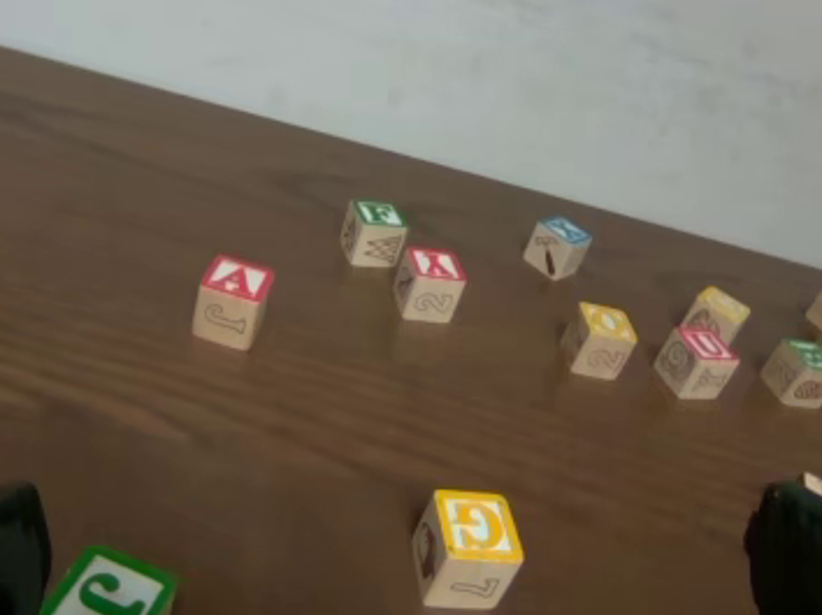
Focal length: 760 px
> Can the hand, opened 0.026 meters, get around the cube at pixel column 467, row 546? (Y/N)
N
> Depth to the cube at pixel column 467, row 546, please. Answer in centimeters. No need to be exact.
27 centimeters
